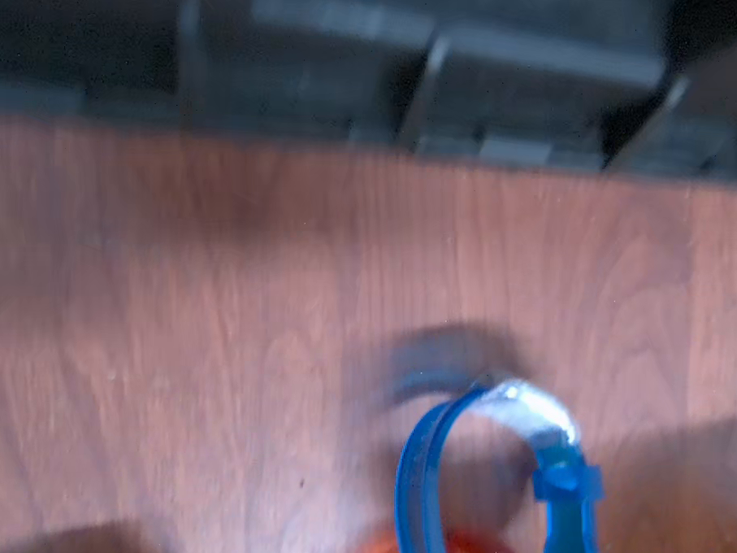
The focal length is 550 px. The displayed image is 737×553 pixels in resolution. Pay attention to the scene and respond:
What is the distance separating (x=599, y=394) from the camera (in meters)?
0.197

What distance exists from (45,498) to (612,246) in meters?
0.197

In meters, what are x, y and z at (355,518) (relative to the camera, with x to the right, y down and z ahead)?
(-0.004, 0.074, 0.177)

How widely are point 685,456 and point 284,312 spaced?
16.7cm

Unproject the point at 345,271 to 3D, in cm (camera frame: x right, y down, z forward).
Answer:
(-0.7, -0.1, 17.4)

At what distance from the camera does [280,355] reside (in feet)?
0.558

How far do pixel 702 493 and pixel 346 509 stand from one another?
14.8 cm

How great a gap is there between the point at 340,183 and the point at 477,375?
76 millimetres

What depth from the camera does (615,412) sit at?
0.199m

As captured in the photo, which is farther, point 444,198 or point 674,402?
point 674,402

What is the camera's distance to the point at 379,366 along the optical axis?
0.582 feet

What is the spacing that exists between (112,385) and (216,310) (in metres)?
0.035

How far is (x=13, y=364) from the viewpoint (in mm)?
155

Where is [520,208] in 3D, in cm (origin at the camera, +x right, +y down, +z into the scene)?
(5.3, -2.2, 18.7)

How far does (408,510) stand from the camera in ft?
0.504

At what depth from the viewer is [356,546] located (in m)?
0.177

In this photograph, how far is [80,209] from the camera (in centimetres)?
15.7

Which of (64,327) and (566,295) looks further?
(566,295)

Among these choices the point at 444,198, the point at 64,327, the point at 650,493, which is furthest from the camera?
the point at 650,493

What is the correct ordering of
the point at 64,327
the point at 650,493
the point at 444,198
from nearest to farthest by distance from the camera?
the point at 64,327 < the point at 444,198 < the point at 650,493

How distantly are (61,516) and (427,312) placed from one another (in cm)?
12.0

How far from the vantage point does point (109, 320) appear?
0.159m
